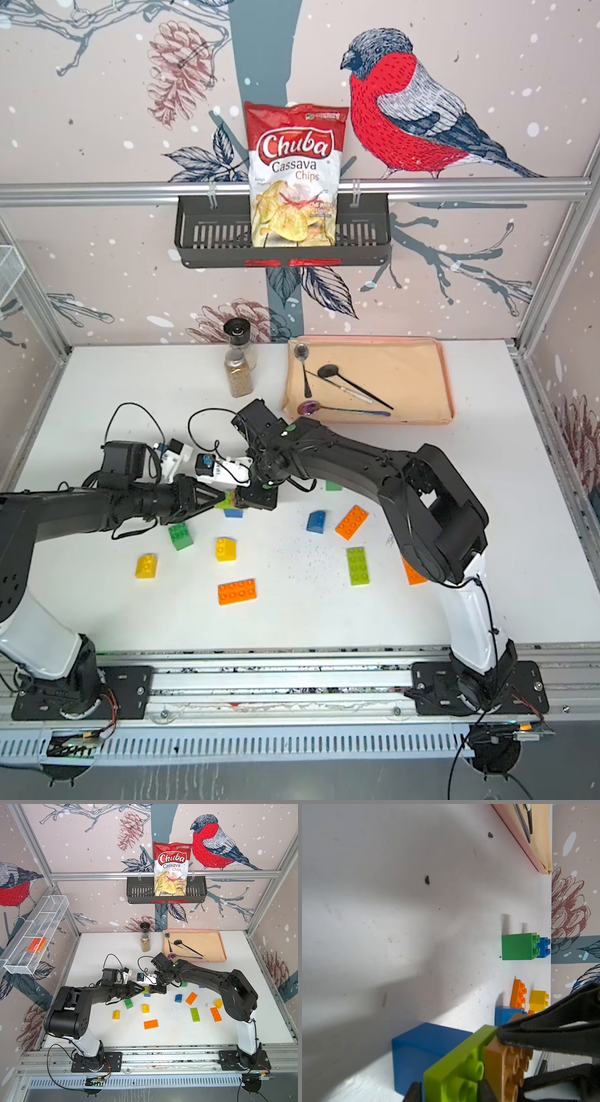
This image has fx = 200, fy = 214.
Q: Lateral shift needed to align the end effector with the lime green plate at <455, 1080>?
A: Should be 0.4 cm to the right.
